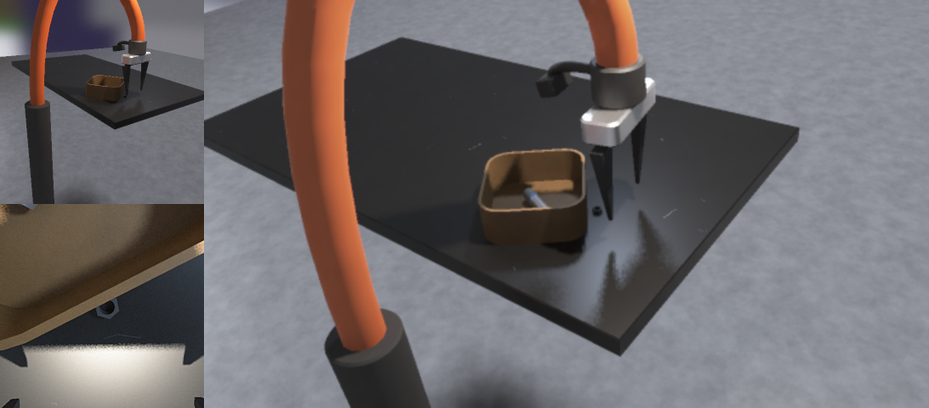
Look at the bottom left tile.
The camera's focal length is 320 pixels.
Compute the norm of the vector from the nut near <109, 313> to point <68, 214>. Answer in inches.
2.4in

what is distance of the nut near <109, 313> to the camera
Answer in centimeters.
18.9cm

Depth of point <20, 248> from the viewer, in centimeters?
18.2cm

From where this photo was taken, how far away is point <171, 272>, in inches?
7.4in

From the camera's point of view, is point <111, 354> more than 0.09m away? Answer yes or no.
yes

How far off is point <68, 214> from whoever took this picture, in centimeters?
17.7cm

